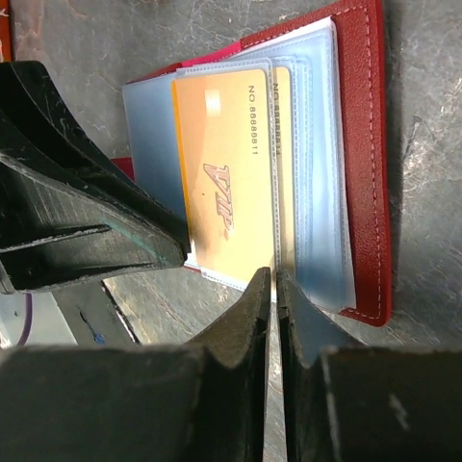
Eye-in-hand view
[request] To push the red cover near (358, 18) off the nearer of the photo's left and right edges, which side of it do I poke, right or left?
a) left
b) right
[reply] a
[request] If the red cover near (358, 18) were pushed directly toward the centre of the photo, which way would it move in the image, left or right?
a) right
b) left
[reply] b
